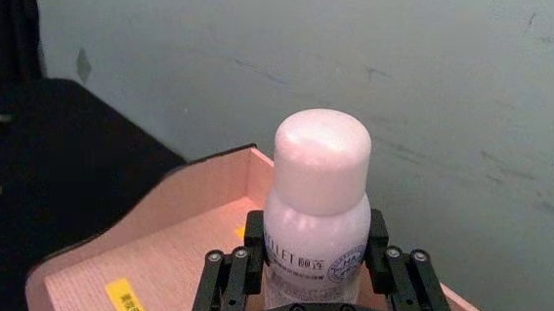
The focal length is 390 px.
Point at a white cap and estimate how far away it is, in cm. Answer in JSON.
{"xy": [321, 144], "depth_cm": 12.4}
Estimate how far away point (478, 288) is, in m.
0.321
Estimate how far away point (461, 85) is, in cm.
29.1
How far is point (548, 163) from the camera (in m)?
0.265
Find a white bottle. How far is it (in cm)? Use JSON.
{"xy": [317, 211], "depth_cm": 12.9}
